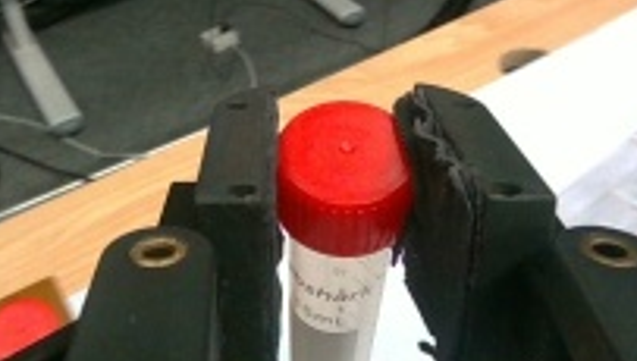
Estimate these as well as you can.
> how much further back is the spot at pixel x=422, y=58 compared to the spot at pixel x=594, y=299
Around 48.2 cm.
> Please compare the spot at pixel x=422, y=359 and the spot at pixel x=371, y=45 and say which is nearer to the camera.
The spot at pixel x=422, y=359.
> the spot at pixel x=494, y=215 vs the spot at pixel x=86, y=45, which is further away
The spot at pixel x=86, y=45.
> From the spot at pixel x=422, y=359, how far is the spot at pixel x=422, y=58?
Around 28.3 cm.
> camera to the spot at pixel x=431, y=158 distance pls
Around 8.5 cm.
> Find the real distance, not the image one, between the spot at pixel x=594, y=299 and the spot at pixel x=86, y=45.
Around 174.1 cm.
